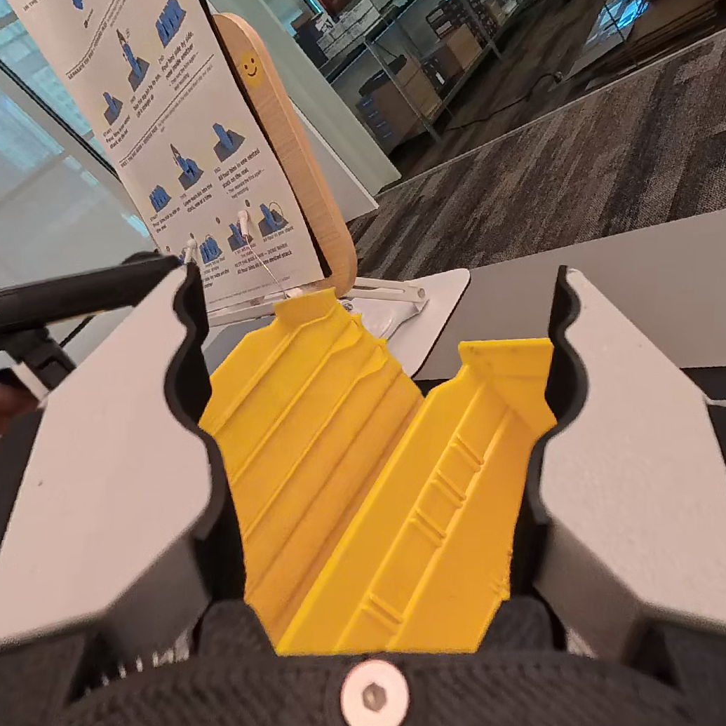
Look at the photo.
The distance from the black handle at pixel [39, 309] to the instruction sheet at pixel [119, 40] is 32.8 centimetres.
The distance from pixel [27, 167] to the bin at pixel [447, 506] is 341.0 centimetres.
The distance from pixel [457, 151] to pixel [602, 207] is 175.1 centimetres.
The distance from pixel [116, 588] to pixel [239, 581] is 2.1 centimetres.
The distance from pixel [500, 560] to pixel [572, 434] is 27.3 centimetres.
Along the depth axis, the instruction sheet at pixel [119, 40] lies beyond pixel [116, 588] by 43.0 centimetres.
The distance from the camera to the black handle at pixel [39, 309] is 31.1 centimetres.
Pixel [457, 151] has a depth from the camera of 341.5 centimetres.
